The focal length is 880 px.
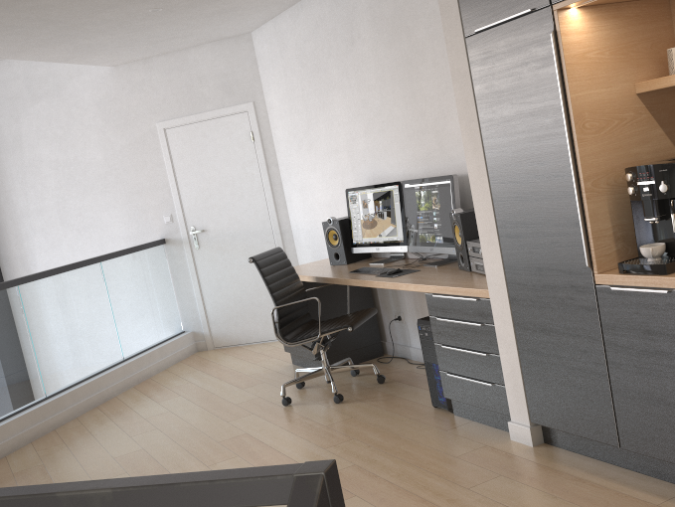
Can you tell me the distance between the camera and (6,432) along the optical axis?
597 cm

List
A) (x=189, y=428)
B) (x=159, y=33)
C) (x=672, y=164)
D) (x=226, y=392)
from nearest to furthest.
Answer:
(x=672, y=164)
(x=189, y=428)
(x=226, y=392)
(x=159, y=33)

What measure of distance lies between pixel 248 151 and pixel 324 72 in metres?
1.53

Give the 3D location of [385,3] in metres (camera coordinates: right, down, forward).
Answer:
(0.30, -1.57, 5.60)

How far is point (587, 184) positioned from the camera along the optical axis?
3.40 metres

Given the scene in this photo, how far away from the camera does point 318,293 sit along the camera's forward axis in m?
6.37

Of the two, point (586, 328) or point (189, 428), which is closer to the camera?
point (586, 328)

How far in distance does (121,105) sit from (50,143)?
866mm

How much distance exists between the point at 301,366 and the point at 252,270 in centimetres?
153

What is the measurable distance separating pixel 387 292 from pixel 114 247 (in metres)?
3.22

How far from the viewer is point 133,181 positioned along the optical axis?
830 centimetres

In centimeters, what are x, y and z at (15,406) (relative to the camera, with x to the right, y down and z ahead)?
(-223, 106, 622)

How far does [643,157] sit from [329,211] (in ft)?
12.3

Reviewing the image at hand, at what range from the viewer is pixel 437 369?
15.9ft

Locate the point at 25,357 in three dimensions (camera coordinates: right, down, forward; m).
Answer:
(-2.21, 0.74, 6.38)

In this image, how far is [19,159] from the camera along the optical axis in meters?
8.68

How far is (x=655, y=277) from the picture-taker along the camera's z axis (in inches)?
124

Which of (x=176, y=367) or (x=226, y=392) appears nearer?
(x=226, y=392)

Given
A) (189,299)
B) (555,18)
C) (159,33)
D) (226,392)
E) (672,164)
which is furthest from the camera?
(189,299)

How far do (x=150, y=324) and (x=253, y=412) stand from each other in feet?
8.02

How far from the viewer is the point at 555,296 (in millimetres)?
3696

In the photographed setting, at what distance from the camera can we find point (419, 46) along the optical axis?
535 centimetres

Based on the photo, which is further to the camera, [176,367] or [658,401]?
[176,367]
